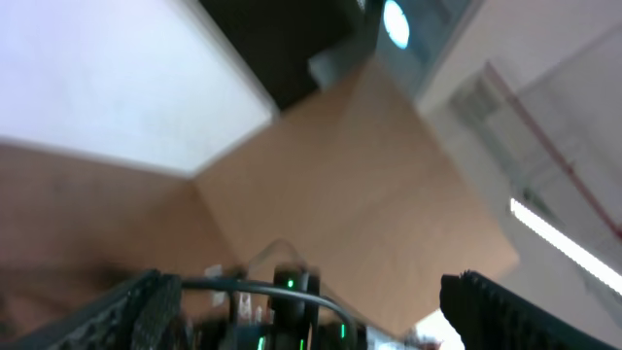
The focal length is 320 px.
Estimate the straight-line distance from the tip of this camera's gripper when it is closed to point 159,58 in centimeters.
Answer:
57.7

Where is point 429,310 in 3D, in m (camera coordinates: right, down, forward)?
(0.360, 0.423, 0.980)

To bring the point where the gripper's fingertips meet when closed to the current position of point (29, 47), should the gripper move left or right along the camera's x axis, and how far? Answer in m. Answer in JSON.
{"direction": "left", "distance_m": 0.362}

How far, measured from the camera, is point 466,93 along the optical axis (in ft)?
10.097

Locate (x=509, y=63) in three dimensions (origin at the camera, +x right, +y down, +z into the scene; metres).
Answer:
(1.688, -0.959, 2.692)

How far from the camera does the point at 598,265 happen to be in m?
2.658

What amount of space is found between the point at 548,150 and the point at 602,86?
2.009 feet

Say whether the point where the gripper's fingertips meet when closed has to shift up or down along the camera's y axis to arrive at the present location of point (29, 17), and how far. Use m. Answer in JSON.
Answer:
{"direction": "up", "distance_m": 0.220}

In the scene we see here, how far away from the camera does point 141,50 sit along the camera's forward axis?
50.8 cm

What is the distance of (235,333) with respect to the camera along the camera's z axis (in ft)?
1.308

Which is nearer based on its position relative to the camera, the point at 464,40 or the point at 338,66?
the point at 338,66

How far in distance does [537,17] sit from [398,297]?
2358mm

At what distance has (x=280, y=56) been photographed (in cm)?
85.5

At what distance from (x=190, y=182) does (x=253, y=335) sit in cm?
79.3

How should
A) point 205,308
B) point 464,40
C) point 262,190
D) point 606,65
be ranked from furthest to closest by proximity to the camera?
1. point 606,65
2. point 464,40
3. point 262,190
4. point 205,308

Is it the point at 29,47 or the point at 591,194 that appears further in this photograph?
the point at 591,194

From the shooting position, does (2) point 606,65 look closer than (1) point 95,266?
No

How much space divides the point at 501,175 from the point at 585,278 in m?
1.175

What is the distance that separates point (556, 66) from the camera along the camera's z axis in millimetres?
2712

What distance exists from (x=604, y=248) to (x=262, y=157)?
10.280ft

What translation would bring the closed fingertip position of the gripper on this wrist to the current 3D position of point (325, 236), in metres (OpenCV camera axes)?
(0.039, 0.169, 0.944)

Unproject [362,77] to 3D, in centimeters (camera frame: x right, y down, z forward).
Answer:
(16.8, -33.2, 107.3)

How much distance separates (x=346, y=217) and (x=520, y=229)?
107.14 inches

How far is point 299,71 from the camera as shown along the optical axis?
1011mm

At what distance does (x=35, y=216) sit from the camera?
482 millimetres

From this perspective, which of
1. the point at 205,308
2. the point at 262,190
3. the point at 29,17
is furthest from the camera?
the point at 262,190

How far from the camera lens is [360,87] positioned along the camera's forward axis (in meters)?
1.070
